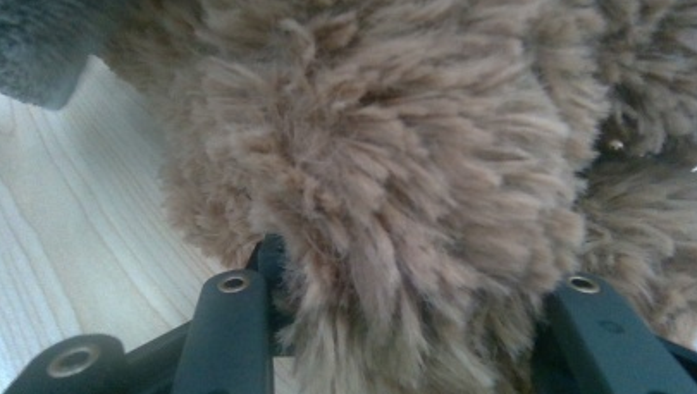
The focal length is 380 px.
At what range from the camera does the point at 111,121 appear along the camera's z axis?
0.183 m

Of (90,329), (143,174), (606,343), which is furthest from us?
(143,174)

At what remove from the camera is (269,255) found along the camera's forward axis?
0.077 meters

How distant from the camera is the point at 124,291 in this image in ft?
0.421

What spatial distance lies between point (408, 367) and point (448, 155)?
37 mm

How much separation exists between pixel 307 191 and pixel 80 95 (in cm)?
19.1

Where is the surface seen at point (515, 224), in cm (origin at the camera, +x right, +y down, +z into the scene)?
(2.9, 0.5, 6.4)

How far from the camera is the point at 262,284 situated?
2.80 inches

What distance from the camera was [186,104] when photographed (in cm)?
9.1

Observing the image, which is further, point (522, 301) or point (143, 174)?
point (143, 174)

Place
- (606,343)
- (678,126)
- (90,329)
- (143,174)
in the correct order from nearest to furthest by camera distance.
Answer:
(606,343)
(678,126)
(90,329)
(143,174)

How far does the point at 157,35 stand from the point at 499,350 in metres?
0.104

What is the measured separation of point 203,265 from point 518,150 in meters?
0.112

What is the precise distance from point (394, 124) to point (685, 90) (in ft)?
0.200

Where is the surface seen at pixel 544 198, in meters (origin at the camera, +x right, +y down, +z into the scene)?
(0.034, 0.000, 0.064)

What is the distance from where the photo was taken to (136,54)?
0.317ft

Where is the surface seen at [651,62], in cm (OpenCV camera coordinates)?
(6.0, -2.7, 7.3)

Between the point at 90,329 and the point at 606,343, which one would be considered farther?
the point at 90,329

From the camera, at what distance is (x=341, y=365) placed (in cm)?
6.7

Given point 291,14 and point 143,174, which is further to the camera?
point 143,174

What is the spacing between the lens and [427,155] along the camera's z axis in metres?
0.065

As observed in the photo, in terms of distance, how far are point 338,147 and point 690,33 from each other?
71 mm

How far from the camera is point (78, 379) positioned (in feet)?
0.172
